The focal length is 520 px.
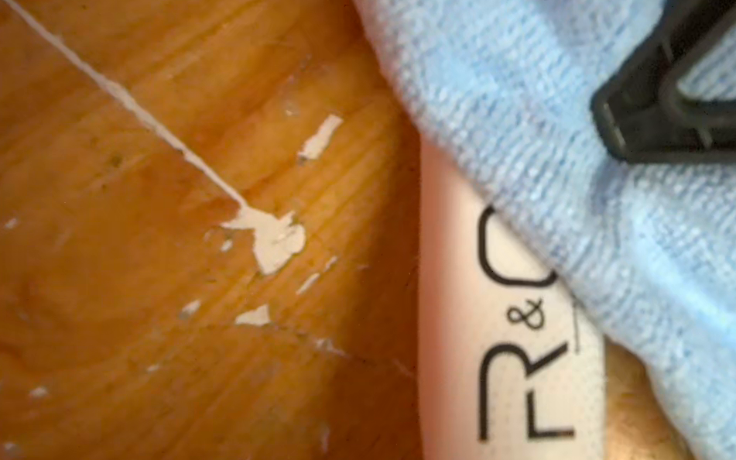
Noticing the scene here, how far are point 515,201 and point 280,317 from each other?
4.9 cm

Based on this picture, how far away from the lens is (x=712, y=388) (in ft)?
0.260

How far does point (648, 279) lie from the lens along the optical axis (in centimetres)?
8.1

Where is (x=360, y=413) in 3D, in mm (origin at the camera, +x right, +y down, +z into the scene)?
(0, 32, 102)

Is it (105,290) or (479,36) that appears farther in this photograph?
(105,290)

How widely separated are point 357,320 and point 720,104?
74 mm

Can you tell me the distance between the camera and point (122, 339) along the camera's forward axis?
4.08 inches

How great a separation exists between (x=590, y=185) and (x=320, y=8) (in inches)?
2.55

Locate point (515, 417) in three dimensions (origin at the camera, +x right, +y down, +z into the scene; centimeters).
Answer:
(2.3, 2.7, 7.7)

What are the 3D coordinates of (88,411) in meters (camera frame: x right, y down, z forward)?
(-0.044, 0.029, 0.102)

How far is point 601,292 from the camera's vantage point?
77 millimetres

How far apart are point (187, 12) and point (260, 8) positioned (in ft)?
0.043

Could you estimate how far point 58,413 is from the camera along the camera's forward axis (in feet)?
0.335

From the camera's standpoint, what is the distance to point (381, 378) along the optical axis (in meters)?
0.102

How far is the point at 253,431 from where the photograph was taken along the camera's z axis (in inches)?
3.99

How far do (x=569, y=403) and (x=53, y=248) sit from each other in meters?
0.091

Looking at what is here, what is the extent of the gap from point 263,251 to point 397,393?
3.6 cm

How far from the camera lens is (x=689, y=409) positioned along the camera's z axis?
81 mm

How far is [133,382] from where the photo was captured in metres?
0.103

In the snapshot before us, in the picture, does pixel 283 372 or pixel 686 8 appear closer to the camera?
pixel 686 8

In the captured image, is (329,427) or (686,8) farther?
(329,427)
